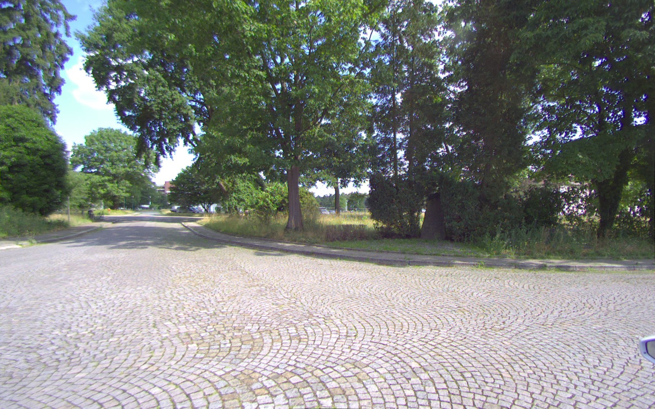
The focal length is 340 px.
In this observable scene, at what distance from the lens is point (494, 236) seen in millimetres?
12688

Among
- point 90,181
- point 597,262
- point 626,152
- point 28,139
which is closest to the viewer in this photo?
point 597,262

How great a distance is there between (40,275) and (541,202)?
17.4m

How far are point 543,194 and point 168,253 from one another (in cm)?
1539

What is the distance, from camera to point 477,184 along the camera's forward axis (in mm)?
16246

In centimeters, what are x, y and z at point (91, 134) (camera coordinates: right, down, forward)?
(-4839, -1425, 6816)

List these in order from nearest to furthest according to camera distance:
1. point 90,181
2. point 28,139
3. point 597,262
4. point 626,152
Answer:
point 597,262 → point 626,152 → point 28,139 → point 90,181

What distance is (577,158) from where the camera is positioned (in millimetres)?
11934

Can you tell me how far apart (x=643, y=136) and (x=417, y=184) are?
8.91 m

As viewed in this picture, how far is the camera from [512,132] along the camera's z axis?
14.7 metres

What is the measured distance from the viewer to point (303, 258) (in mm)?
9993

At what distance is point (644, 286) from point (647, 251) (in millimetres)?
7177

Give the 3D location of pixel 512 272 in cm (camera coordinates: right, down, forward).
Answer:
(452, 158, 834)

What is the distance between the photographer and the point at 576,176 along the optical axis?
40.0 feet

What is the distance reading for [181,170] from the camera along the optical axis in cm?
7567

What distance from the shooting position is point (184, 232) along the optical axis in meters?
19.4

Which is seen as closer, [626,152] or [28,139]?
[626,152]

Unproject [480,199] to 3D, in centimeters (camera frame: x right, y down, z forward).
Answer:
(696, -35, 1558)

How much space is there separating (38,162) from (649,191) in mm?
30497

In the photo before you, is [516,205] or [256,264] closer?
[256,264]

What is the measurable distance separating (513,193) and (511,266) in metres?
8.22

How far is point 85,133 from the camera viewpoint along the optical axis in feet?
226
